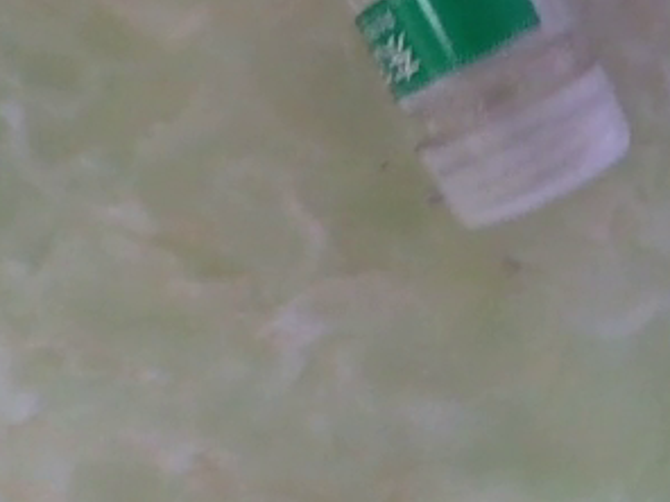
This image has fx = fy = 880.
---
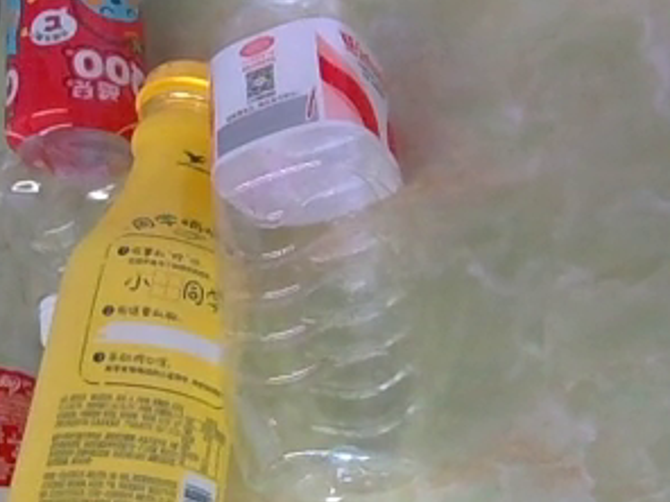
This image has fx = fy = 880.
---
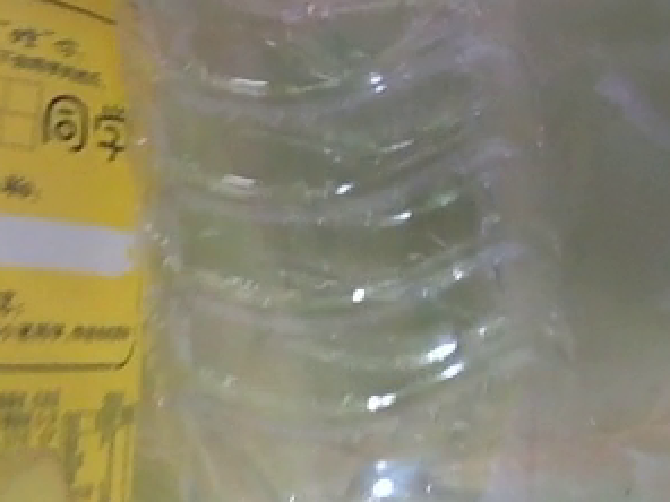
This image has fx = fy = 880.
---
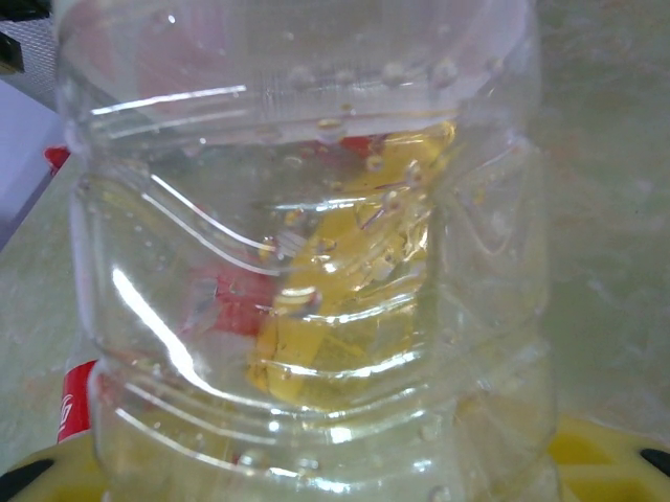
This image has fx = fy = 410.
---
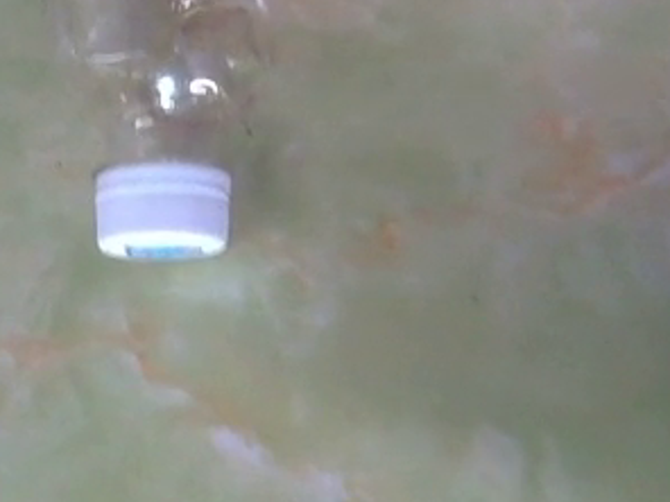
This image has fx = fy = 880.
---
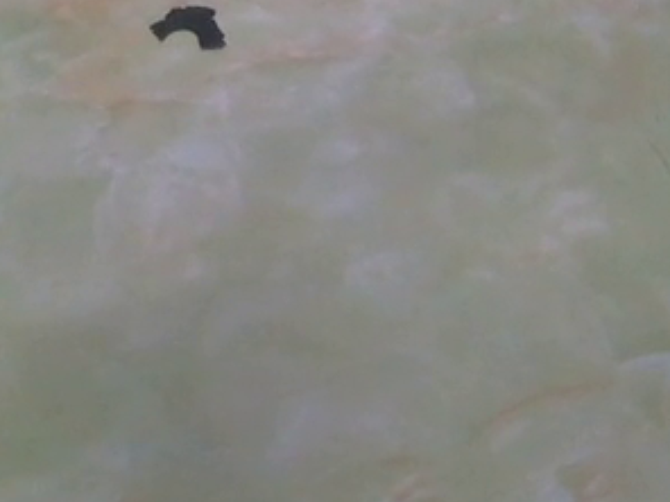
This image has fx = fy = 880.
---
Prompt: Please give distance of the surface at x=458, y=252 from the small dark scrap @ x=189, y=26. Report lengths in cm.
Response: 10.1cm

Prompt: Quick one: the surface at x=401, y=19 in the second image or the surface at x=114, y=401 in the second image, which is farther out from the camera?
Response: the surface at x=401, y=19 in the second image

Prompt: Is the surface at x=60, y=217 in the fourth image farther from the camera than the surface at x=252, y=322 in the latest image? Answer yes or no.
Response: yes

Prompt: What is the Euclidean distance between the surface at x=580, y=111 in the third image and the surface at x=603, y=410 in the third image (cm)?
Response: 5.5cm

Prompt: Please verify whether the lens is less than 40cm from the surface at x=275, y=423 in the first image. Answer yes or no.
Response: yes

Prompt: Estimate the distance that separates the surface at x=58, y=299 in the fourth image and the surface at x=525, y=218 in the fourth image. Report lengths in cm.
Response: 45.9cm

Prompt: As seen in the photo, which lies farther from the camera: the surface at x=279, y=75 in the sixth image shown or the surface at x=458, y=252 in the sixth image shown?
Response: the surface at x=279, y=75 in the sixth image shown

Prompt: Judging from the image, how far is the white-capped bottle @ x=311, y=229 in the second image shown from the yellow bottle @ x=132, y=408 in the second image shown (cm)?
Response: 8.7cm

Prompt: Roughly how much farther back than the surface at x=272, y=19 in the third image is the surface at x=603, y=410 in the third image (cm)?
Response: 4.0cm

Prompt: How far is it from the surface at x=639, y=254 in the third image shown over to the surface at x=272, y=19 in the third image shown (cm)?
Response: 8.2cm

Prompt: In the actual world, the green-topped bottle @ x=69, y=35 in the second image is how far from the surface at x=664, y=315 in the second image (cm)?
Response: 26.5cm

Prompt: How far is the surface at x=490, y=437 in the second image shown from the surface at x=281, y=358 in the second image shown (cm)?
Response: 8.5cm

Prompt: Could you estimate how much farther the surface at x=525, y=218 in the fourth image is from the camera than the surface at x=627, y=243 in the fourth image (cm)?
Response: 3.2cm

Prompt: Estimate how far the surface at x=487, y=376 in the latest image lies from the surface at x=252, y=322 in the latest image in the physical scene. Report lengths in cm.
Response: 4.9cm

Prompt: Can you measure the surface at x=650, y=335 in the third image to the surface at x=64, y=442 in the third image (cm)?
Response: 10.1cm

